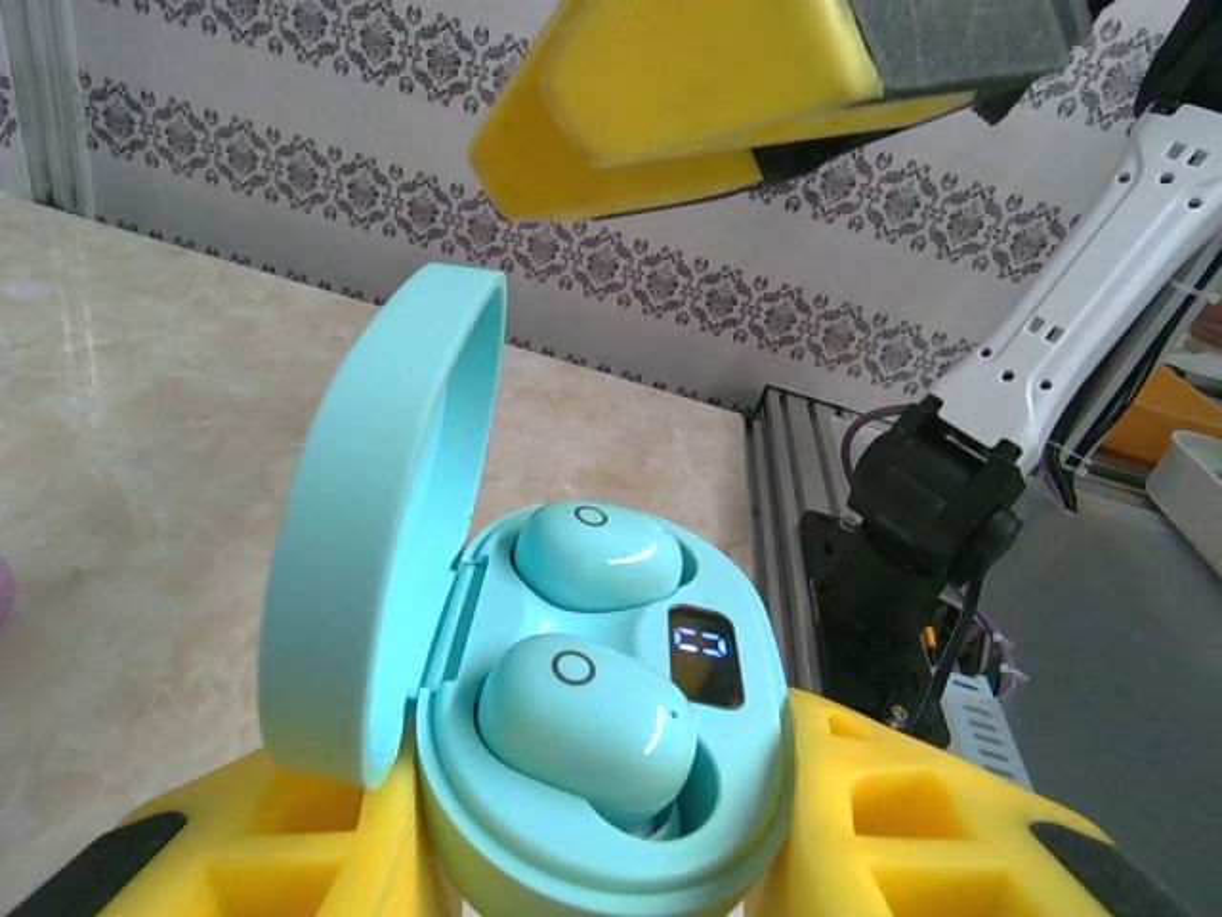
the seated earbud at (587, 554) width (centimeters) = 1.3
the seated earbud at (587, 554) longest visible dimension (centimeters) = 2.1
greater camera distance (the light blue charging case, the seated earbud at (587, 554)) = seated earbud
